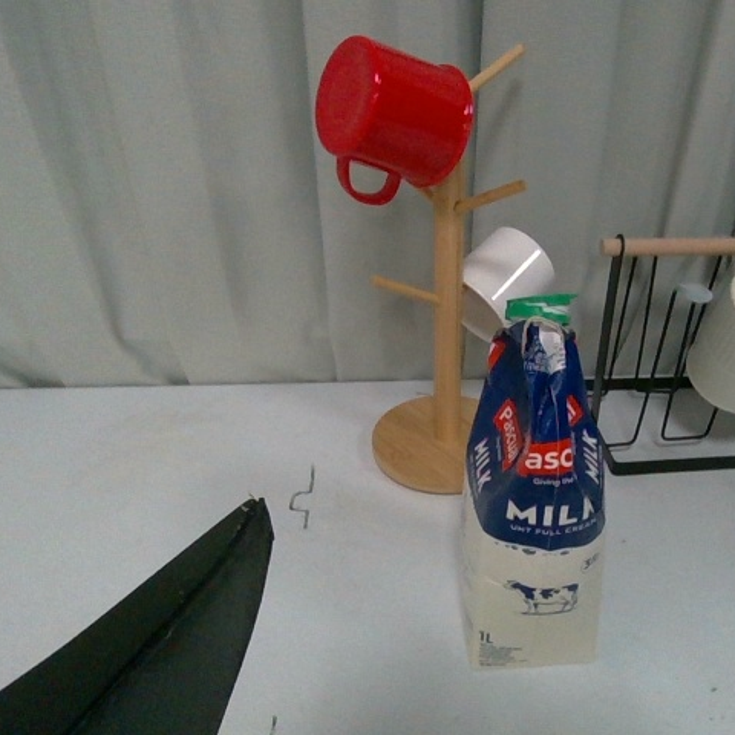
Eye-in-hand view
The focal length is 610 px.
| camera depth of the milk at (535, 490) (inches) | 11 |
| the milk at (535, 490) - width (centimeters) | 7 |
